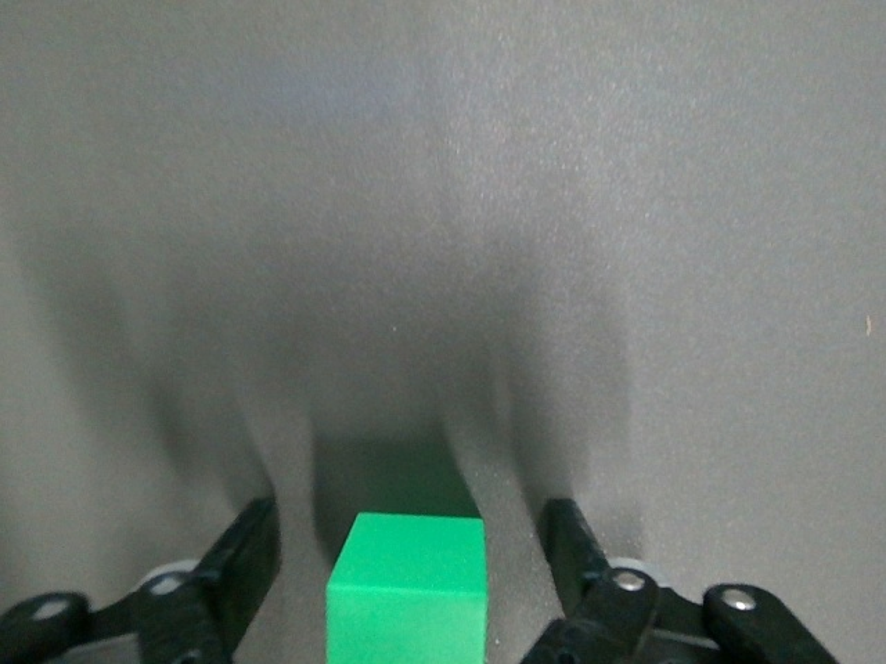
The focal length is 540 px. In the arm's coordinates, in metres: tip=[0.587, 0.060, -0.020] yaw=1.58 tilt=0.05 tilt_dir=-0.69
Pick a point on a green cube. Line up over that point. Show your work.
Green cube: pixel (407, 584)
Spot straight below the gripper: (413, 540)
Offset right in the picture ≈ 0.004 m
Offset up in the picture ≈ 0.015 m, ignoring height (the point only appears below the landing spot because of the viewpoint)
Picture right, in the arm's axes = (cos(yaw), sin(yaw)) = (cos(1.58), sin(1.58)) = (-0.009, 1.000)
Picture up, in the arm's axes = (-sin(yaw), cos(yaw)) = (-1.000, -0.009)
Move = offset right · picture right + offset up · picture up = 0.004 · (-0.009, 1.000) + 0.015 · (-1.000, -0.009) = (-0.015, 0.004) m
Target = tip + move = (0.587, 0.060) + (-0.015, 0.004) = (0.572, 0.064) m
Length of the move = √((-0.015)² + 0.004²) = 0.016 m
Already lined up (within 0.02 m)? 0.016 < 0.02, so yes
